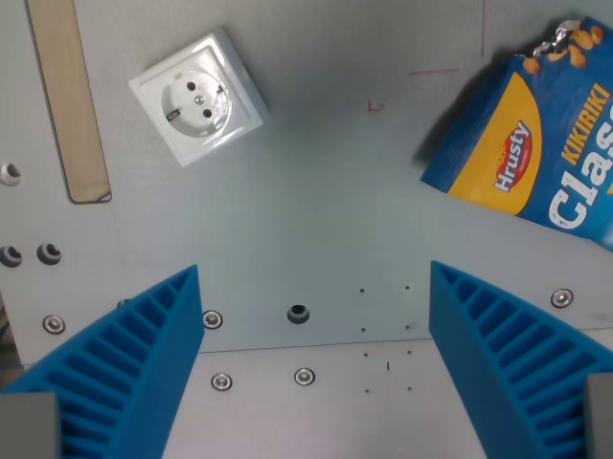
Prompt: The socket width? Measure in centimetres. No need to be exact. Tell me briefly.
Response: Around 7 centimeters, I'd say.

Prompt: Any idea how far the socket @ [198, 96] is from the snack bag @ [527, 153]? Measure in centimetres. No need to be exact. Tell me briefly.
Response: About 22 centimeters.

